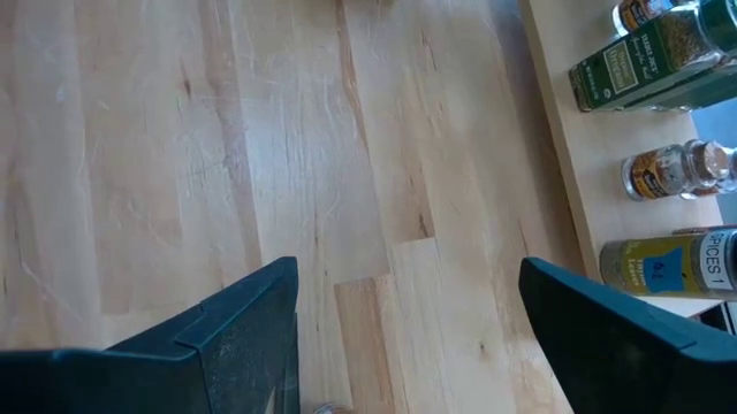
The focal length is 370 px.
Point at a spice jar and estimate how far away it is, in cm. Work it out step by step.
Location: (676, 265)
Edge pixels: (668, 237), (668, 294)
Size in the image = 294 - 237 = 57 px
Actual size ≈ 3.9 cm
Distance = focal length · actual size / size in the image = 370 · 3.9 / 57 = 25.3 cm
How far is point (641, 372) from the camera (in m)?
0.064
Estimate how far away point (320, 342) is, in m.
0.242
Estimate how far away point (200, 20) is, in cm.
24.7
